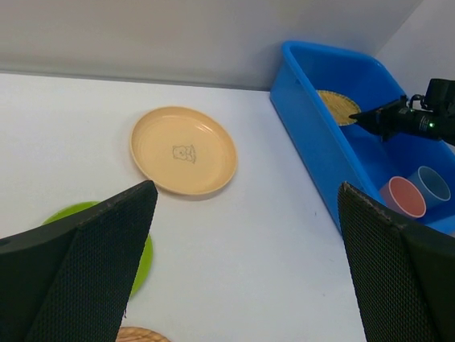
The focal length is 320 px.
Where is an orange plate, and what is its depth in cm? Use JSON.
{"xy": [181, 148], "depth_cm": 59.4}
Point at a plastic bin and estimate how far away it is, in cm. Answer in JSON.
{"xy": [338, 154], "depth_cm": 60.8}
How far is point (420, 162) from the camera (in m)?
0.81
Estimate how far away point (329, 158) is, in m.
0.63
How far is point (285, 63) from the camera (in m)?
0.73
